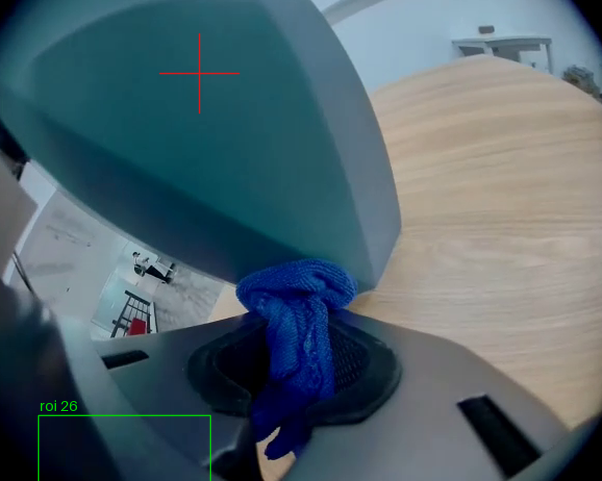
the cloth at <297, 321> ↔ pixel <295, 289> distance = 0.018m
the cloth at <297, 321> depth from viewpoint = 0.082m
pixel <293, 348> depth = 0.074m
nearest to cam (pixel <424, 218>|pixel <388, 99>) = pixel <424, 218>
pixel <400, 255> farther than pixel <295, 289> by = 0.033m
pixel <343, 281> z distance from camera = 0.097m
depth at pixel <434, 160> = 0.146m
